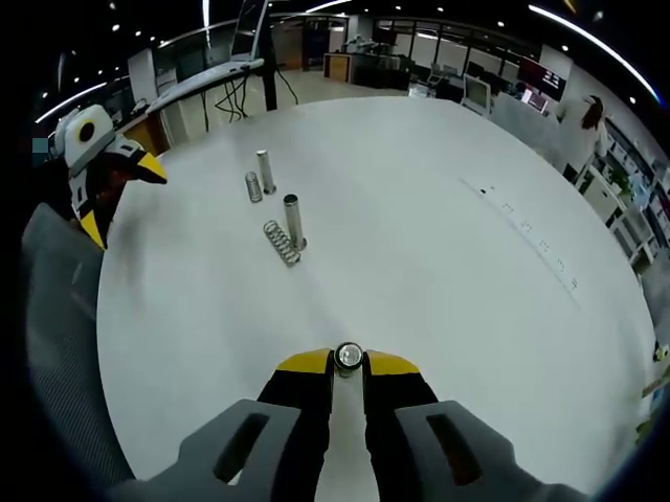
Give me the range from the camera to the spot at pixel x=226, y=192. 258 millimeters.
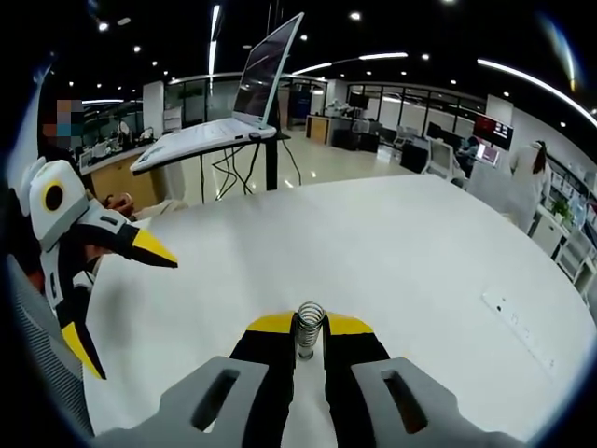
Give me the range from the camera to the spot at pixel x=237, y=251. 277 millimeters.
